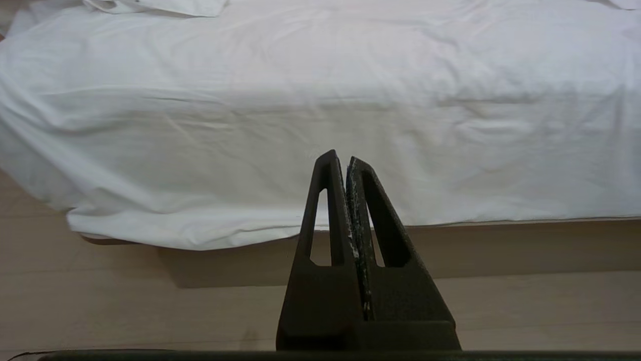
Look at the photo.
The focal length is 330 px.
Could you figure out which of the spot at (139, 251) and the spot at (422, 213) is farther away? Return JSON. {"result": "spot at (139, 251)"}
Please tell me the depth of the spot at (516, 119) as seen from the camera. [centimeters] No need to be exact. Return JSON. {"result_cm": 45}
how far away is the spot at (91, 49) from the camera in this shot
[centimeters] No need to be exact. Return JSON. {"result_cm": 46}
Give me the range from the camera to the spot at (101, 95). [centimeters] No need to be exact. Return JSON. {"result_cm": 44}
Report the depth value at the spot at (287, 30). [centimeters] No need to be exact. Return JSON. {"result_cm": 50}
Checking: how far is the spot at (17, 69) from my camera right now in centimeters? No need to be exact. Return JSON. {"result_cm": 45}
